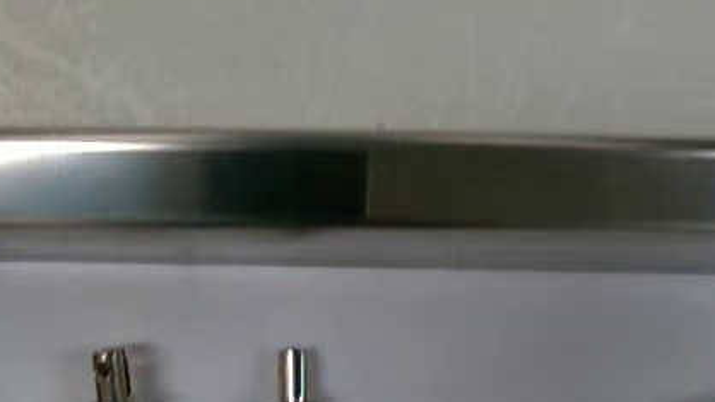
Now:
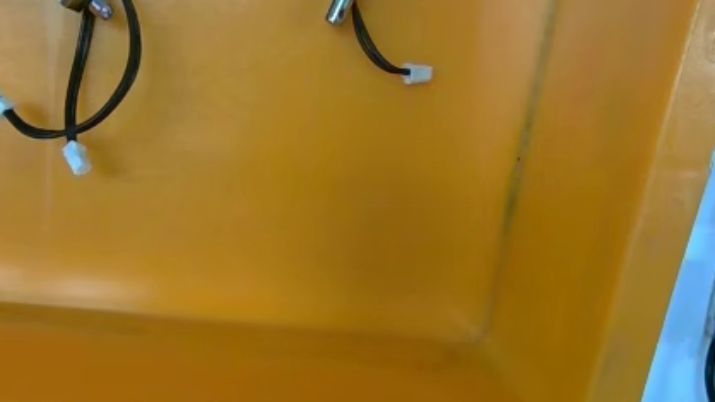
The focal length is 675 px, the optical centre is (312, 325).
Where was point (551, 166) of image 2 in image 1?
out of view
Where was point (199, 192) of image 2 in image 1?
out of view
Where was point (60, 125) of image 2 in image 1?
out of view
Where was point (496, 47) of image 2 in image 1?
out of view
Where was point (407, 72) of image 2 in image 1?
out of view
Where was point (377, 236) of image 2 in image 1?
out of view
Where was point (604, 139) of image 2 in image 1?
out of view
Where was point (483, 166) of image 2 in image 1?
out of view
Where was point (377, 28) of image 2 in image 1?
out of view
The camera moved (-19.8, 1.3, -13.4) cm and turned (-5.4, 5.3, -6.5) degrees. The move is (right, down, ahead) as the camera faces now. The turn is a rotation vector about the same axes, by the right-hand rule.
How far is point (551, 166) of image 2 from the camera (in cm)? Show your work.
In image 1: out of view, so can't triangulate
Depth by eye ≈ 20.7 cm
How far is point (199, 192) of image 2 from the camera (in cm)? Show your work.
In image 1: out of view, so can't triangulate
Depth by eye ≈ 21.7 cm
